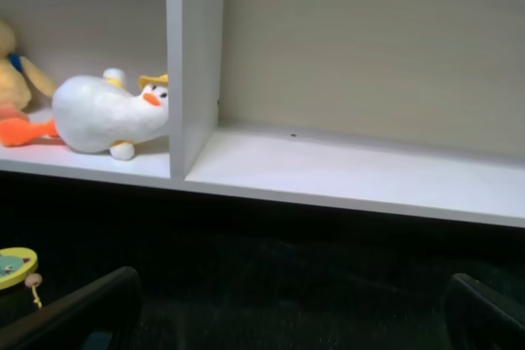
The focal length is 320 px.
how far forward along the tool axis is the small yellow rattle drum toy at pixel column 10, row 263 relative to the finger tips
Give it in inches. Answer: I'd say 5.3 in.
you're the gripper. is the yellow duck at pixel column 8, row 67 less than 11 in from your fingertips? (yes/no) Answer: no
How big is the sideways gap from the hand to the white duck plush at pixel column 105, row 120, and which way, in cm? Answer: About 17.9 cm to the left, I think.
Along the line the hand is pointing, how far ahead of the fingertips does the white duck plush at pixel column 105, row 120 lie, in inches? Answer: 8.2 in in the pointing direction.
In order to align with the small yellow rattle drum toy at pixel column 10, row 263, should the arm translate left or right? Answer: Left!
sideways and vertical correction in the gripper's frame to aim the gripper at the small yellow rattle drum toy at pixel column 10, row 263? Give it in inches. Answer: The gripper should go 10.1 in to the left and 5.1 in down.
